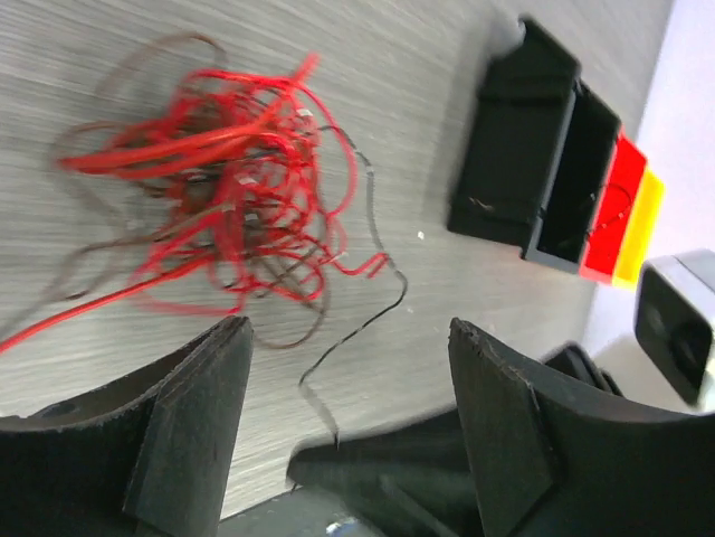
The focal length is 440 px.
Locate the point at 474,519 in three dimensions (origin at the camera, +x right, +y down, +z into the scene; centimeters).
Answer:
(4.5, 9.7, 17.0)

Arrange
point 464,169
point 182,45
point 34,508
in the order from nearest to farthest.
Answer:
point 34,508, point 182,45, point 464,169

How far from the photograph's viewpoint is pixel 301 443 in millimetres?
307

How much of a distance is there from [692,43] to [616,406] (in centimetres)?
84.4

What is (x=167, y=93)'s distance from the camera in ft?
0.628

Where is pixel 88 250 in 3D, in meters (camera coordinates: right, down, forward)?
(-0.115, -0.009, 0.185)

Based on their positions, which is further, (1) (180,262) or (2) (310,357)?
(2) (310,357)

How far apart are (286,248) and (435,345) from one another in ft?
0.660

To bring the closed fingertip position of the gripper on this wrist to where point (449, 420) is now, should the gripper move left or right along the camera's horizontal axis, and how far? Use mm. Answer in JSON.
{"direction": "right", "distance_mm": 40}

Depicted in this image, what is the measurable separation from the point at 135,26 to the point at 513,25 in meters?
0.312

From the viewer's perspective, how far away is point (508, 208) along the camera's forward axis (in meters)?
0.322

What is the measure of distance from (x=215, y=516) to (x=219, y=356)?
40 millimetres

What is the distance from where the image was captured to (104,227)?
18.7cm

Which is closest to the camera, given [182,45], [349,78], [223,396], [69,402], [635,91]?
[69,402]

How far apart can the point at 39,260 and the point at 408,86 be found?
9.30 inches

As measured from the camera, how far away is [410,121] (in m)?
0.307

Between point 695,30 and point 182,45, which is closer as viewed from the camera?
point 182,45

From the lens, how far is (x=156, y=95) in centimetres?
18.9

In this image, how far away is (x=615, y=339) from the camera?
751mm

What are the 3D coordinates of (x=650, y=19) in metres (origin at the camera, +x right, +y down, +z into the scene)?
(0.404, -0.347, 0.600)

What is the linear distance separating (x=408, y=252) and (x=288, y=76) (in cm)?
16.0

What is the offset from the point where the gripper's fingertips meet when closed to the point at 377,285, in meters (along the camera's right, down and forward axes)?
(0.017, -0.007, 0.175)

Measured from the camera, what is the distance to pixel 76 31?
164 millimetres

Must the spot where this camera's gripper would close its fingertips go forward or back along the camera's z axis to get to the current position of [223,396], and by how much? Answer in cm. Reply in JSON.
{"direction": "back", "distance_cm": 3.4}

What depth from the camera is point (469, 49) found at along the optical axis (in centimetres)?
33.4

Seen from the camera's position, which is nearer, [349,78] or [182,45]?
[182,45]

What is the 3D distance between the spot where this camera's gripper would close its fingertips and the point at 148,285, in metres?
0.106
